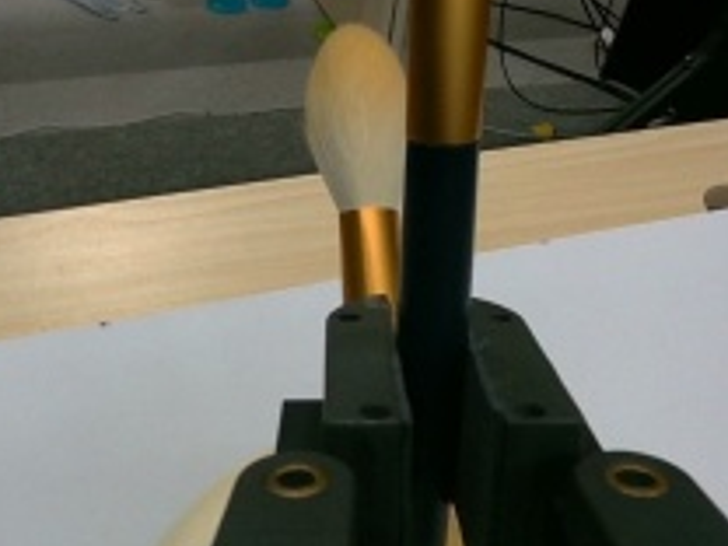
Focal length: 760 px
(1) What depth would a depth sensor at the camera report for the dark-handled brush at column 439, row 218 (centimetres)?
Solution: ~8.8 centimetres.
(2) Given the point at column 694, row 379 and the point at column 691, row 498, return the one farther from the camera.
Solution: The point at column 694, row 379.
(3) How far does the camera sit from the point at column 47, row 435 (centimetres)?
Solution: ~26.0 centimetres.
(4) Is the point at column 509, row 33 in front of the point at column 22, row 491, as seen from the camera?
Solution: No.
